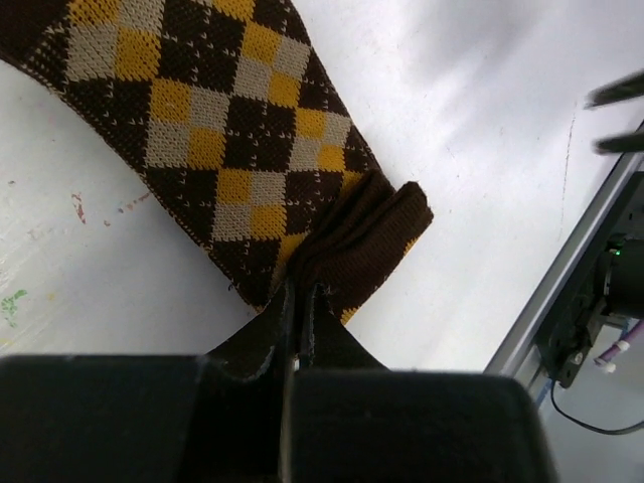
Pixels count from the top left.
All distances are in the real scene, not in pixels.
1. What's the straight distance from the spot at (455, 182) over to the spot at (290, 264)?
I'd say 11.4 centimeters.
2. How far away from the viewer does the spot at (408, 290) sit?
Approximately 20.2 centimeters.
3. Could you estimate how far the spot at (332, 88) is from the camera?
The camera is 14.5 centimeters from the spot at (332, 88).
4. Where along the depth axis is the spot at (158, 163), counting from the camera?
11.8 centimeters.
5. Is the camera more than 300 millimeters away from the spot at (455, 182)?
No
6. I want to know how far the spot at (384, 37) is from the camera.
Looks like 17.0 centimeters.
